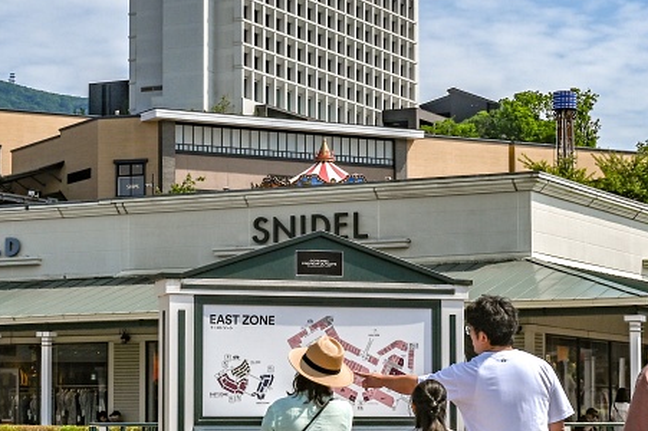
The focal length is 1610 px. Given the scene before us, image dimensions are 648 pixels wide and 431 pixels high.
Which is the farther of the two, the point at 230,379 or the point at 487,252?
the point at 487,252

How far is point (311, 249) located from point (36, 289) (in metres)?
27.4

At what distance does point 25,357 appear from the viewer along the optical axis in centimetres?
3583

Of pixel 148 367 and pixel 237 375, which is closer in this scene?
pixel 237 375

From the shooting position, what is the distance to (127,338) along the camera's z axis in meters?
34.4

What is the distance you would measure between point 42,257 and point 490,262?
1103 centimetres

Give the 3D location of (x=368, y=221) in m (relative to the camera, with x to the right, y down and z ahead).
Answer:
(0.89, 0.13, 32.17)

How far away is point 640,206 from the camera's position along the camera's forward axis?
3419cm

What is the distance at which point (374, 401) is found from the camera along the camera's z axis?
874 cm

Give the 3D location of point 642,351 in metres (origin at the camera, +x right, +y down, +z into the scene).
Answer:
(6.92, 2.95, 35.04)

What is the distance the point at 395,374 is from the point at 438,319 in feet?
1.57

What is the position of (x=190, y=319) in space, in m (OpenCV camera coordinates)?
(-0.72, 0.56, 8.57)

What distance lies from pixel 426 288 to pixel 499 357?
3.58 feet

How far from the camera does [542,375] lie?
26.2 ft

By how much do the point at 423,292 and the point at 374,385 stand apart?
1008 mm

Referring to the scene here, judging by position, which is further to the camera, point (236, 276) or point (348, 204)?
point (348, 204)

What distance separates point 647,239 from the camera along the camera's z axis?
34807 millimetres

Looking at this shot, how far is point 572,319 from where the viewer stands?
3247 cm

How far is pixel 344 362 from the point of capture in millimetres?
7938

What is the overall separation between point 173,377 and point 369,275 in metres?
1.27

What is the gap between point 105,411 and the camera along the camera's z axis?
3464 centimetres
